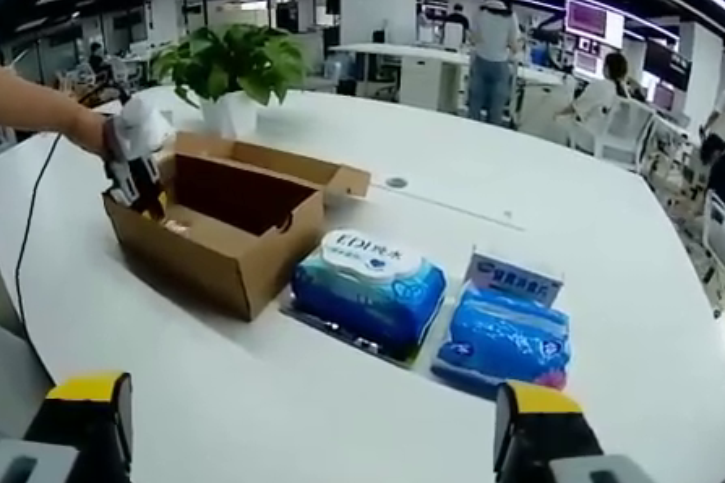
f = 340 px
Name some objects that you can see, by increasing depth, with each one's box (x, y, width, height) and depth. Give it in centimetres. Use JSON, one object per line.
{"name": "blue tissue pack", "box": [431, 284, 140, 111], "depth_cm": 26.0}
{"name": "blue tissue pack", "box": [290, 230, 156, 128], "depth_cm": 30.6}
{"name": "brown cardboard box", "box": [104, 133, 266, 186], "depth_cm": 49.7}
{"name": "green potted plant", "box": [152, 24, 153, 114], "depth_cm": 66.9}

